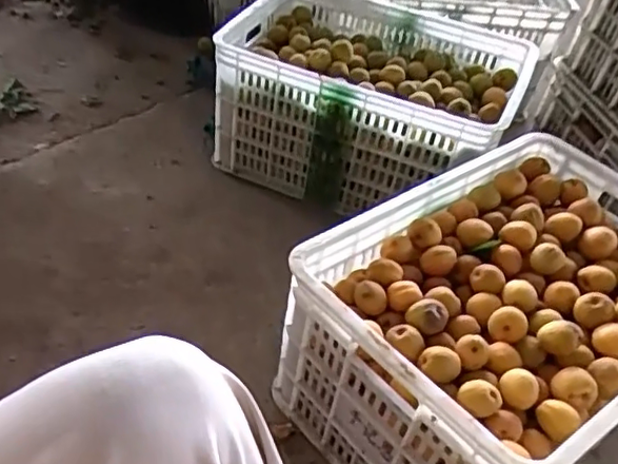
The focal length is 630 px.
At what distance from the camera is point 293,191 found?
123.9 centimetres

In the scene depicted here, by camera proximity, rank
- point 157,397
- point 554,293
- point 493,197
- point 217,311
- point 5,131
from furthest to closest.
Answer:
point 5,131, point 217,311, point 493,197, point 554,293, point 157,397

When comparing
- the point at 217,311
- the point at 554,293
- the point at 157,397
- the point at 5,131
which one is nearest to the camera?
the point at 157,397

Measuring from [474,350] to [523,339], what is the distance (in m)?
0.07

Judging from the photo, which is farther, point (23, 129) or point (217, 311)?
point (23, 129)

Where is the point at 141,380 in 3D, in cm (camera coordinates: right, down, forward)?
(-9.1, 8.0, 32.8)

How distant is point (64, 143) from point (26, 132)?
0.300 ft

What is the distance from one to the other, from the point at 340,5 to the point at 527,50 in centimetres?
38.2

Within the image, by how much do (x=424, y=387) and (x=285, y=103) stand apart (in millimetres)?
636

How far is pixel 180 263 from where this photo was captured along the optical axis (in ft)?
3.52

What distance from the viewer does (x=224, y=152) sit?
1.23 metres

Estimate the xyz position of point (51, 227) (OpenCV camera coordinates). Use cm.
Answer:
(-45.8, -0.9, 107.5)

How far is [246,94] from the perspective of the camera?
112.3cm

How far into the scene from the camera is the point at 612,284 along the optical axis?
849mm

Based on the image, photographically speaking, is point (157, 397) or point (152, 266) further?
point (152, 266)

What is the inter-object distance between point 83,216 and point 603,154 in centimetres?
89.2

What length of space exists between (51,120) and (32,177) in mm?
165

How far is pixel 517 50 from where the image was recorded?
1.27 metres

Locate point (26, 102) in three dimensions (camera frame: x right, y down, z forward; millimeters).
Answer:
(-607, -278, 1313)

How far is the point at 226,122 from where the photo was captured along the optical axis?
1.19 m

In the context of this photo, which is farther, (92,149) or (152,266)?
(92,149)

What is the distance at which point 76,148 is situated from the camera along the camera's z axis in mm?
1265

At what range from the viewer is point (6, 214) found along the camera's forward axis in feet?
3.54
